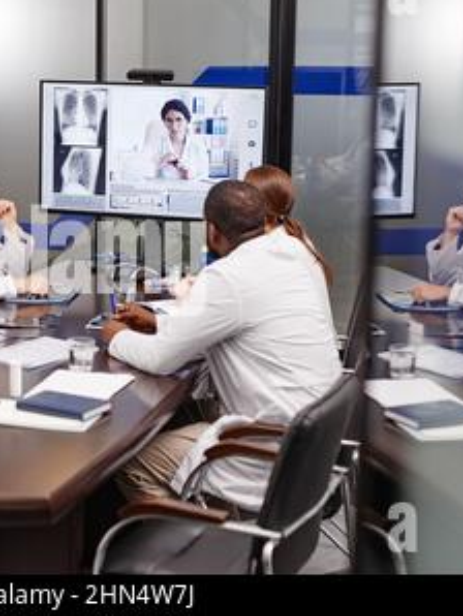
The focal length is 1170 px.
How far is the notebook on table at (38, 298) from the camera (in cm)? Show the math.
Edges: (5, 301), (78, 295)
Physical size ≈ 28.9 cm
Apparent size = √((78 - 5)² + (301 - 295)²) = 73 px
Distance from the camera = focal length × physical size / apparent size = 1170 × 28.9 / 73 = 463.2 cm
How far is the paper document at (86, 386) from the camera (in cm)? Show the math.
Edges: (25, 395), (134, 376)
Physical size ≈ 31.4 cm
Apparent size = √((134 - 25)² + (395 - 376)²) = 111 px
Distance from the camera = focal length × physical size / apparent size = 1170 × 31.4 / 111 = 331.0 cm
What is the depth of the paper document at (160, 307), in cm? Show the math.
Edges: (139, 304), (176, 301)
Physical size ≈ 13.6 cm
Apparent size = √((176 - 139)² + (304 - 301)²) = 37 px
Distance from the camera = focal length × physical size / apparent size = 1170 × 13.6 / 37 = 430.1 cm
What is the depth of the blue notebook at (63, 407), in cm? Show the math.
Edges: (20, 398), (106, 412)
Physical size ≈ 22.7 cm
Apparent size = √((106 - 20)² + (412 - 398)²) = 87 px
Distance from the camera = focal length × physical size / apparent size = 1170 × 22.7 / 87 = 305.3 cm
